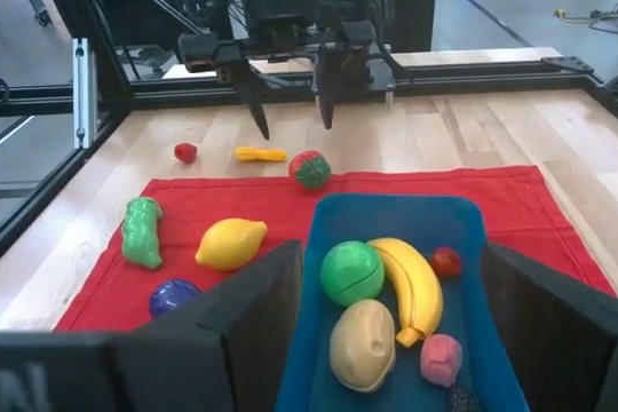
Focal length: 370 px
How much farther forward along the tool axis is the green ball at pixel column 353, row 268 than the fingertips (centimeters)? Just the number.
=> 13.7
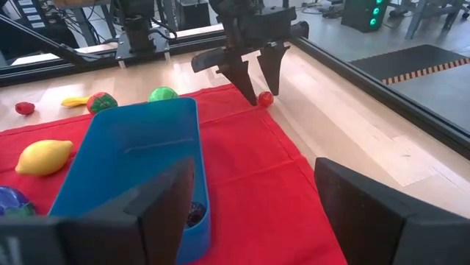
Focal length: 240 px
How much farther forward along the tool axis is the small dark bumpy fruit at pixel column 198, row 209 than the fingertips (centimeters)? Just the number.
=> 10.4
